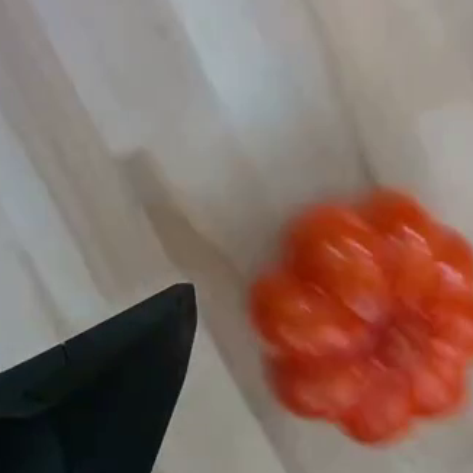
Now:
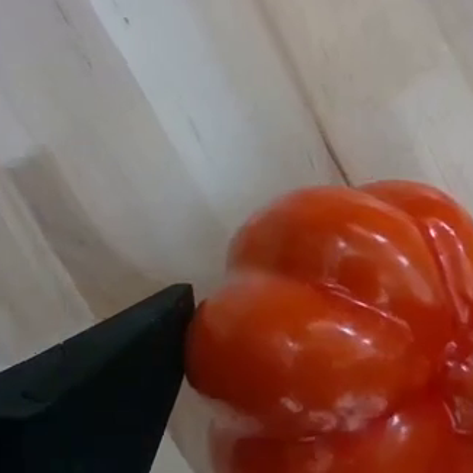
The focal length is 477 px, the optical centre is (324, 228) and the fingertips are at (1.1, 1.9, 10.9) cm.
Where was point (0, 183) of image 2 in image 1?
[111, 169]
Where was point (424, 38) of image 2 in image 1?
[451, 74]
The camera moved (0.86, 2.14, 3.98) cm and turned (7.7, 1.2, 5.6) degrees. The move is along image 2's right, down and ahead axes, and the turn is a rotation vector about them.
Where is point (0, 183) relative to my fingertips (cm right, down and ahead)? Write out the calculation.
In image 1: (111, 169)
Lens distortion: small
Corrected for the turn = (111, 169) rotated by (-7.7, -1.2, -5.6) degrees = (98, 255)
Parallax in x = 98 − 0 = 98 px
Pixels from centre = 98 − 324 = -226 px
Depth = (focal length × move right − pixels from centre × move ahead) / parallax = (477 × 0.86 − (-226) × 3.98) / 98 = (410.22 − (-899.48)) / 98 = 1309.7 / 98 = 13.4 cm
Right of the camera = (x − centre x) × depth / focal length = (0 − 324) × 13.4 / 477 = -9.1 cm
Down from the camera = (y − centre y) × depth / focal length = (183 − 228) × 13.4 / 477 = -1.3 cm
Offset = (right, down, depth) − fingertips = (-9.1, -1.3, 13.4) − (1.1, 1.9, 10.9) = (-10.2, -3.2, 2.5) cm
Between the fingers? no
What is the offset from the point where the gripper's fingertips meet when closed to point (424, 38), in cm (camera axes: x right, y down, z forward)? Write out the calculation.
In image 1: (451, 74)
Lens distortion: small
Corrected for the turn = (451, 74) rotated by (-7.7, -1.2, -5.6) degrees = (424, 132)
Parallax in y = 132 − 38 = 94 px
Pixels from centre = 132 − 228 = -96 px
Depth = (focal length × move down − pixels from centre × move ahead) / parallax = (477 × 2.14 − (-96) × 3.98) / 94 = (1020.78 − (-382.08)) / 94 = 1402.86 / 94 = 14.9 cm
Right of the camera = (x − centre x) × depth / focal length = (424 − 324) × 14.9 / 477 = 3.1 cm
Down from the camera = (y − centre y) × depth / focal length = (38 − 228) × 14.9 / 477 = -5.9 cm
Offset = (right, down, depth) − fingertips = (3.1, -5.9, 14.9) − (1.1, 1.9, 10.9) = (2.0, -7.8, 4.0) cm
Between the fingers? no
